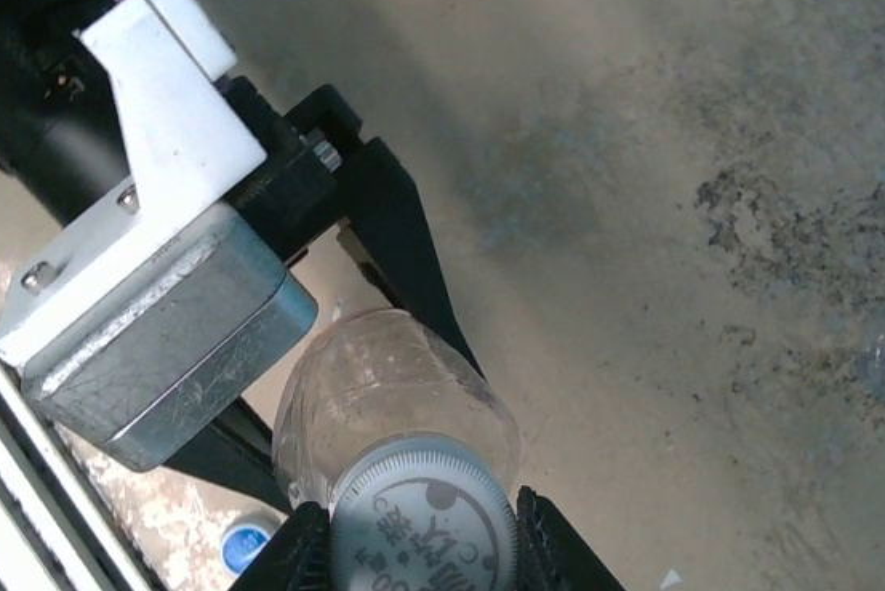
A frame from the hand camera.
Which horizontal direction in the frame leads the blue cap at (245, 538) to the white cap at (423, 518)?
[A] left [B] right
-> B
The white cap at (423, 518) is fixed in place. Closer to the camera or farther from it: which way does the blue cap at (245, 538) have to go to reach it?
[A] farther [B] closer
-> B
